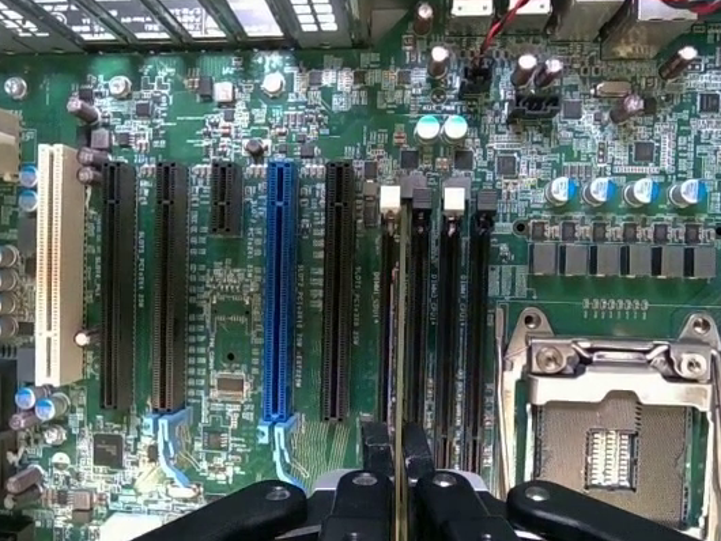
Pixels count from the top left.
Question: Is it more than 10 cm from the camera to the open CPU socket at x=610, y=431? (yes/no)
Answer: yes

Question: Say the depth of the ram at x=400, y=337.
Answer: It's about 18.4 cm away.

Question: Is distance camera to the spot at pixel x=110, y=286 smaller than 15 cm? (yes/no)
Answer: no

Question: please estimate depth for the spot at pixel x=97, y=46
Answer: It's 19.6 cm away.

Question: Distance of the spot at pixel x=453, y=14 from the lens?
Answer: About 17.4 cm.

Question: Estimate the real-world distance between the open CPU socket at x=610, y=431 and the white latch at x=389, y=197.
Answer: My estimate is 10.9 cm.

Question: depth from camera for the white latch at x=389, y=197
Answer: It's 17.3 cm away.

